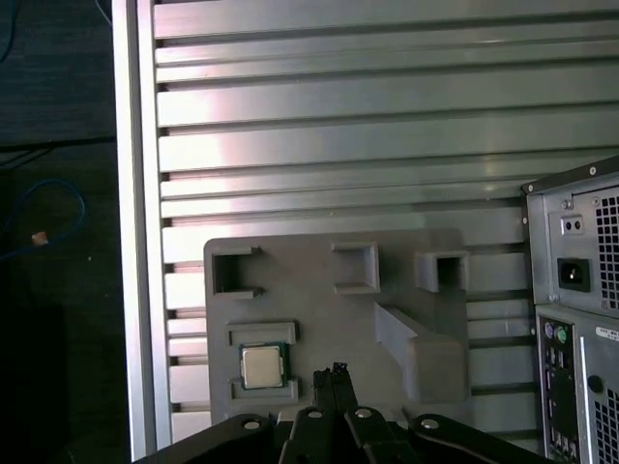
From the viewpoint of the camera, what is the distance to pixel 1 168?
1.206m

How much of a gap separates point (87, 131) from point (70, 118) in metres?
0.074

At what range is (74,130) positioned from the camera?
122.3 cm

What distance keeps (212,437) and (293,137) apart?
273 millimetres

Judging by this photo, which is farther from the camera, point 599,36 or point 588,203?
point 599,36

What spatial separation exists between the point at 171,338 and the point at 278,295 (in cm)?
10.1

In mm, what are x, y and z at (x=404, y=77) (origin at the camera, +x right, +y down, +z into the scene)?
(83, -140, 334)

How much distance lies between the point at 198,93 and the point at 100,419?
1226 mm

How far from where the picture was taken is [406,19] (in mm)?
335

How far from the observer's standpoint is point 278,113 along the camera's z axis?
1.095 ft

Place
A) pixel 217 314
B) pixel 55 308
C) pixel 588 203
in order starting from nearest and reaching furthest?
pixel 588 203, pixel 217 314, pixel 55 308

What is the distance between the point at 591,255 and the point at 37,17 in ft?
5.354

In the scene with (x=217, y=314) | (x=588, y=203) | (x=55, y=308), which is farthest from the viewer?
(x=55, y=308)

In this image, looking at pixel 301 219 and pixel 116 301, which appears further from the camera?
pixel 116 301

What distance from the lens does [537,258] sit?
31.7cm

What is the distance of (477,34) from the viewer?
1.096 feet

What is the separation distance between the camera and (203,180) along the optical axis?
0.334 meters

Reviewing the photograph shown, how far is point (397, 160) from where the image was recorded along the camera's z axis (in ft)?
1.088

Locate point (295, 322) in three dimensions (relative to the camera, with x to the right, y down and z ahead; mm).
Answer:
(-12, 72, 321)

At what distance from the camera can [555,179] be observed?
27.9 centimetres

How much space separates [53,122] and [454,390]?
57.02 inches

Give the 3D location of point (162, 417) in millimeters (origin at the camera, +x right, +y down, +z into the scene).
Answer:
(-127, 155, 327)
